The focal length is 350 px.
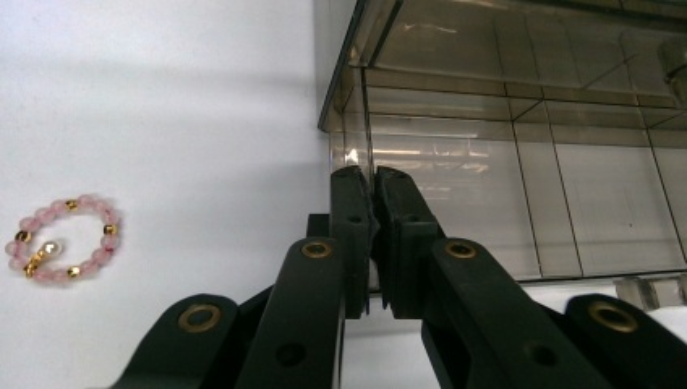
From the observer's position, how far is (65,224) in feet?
0.35

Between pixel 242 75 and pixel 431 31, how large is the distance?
7.7 centimetres

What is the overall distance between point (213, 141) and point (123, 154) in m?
0.03

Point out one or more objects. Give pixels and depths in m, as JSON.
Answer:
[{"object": "smoked drawer box", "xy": [520, 162], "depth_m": 0.146}]

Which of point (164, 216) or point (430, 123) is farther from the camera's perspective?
point (430, 123)

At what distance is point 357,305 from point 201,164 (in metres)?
0.07

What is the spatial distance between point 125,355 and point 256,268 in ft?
0.14

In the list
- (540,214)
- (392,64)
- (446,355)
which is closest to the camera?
(446,355)

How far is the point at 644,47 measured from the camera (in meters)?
0.09

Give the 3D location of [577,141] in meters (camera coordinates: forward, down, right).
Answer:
(0.154, -0.023, 0.103)

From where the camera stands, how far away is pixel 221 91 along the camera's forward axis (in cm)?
12.9

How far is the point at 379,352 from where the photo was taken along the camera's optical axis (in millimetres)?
116

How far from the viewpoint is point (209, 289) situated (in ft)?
0.36

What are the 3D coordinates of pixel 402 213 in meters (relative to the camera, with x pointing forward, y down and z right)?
(0.080, 0.004, 0.013)

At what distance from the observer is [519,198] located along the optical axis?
0.466ft

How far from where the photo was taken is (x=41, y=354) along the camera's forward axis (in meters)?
0.10

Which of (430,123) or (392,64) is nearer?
(392,64)

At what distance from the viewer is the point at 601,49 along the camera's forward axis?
0.307 ft
